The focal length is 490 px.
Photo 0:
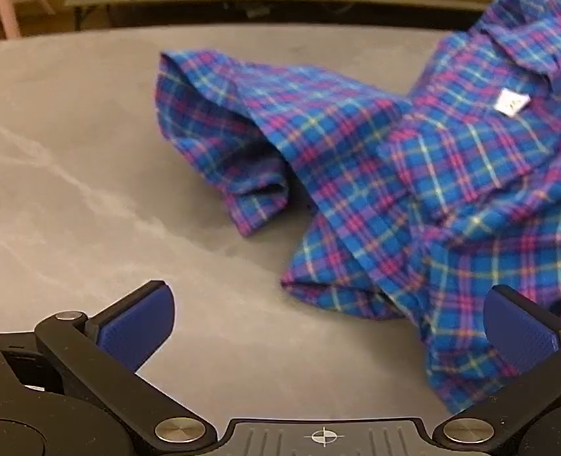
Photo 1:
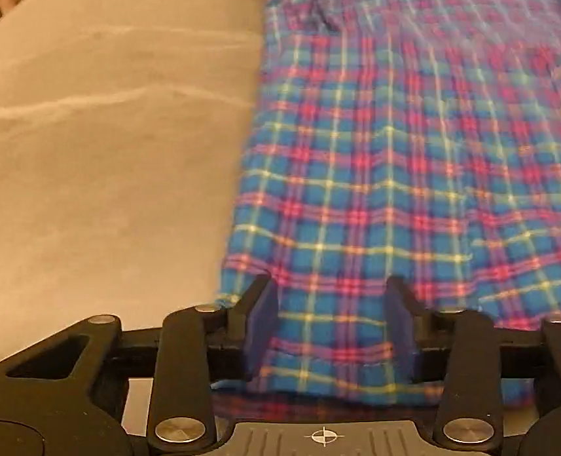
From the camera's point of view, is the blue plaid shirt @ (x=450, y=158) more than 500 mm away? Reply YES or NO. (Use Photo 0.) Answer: NO
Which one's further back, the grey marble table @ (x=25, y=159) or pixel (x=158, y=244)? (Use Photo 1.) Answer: The grey marble table @ (x=25, y=159), I'd say.
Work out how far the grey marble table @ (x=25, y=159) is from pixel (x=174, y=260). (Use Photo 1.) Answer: Estimated: 149 mm.
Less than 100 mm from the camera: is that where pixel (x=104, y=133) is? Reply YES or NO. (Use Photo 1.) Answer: NO
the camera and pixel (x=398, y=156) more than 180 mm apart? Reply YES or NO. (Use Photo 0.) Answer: YES
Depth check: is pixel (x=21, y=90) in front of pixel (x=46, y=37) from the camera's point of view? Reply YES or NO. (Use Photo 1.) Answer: YES
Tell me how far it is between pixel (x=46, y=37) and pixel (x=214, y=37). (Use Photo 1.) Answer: Roughly 200 mm in a straight line.
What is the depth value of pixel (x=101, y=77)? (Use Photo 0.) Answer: Roughly 628 mm from the viewpoint.
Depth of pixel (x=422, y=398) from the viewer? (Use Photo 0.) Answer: 307 mm, roughly.
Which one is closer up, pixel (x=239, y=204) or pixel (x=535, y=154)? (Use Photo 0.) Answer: That's pixel (x=535, y=154).
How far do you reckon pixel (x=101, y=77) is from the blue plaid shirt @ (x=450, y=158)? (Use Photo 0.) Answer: Roughly 518 mm in a straight line.
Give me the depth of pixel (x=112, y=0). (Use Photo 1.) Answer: Estimated at 493 mm.
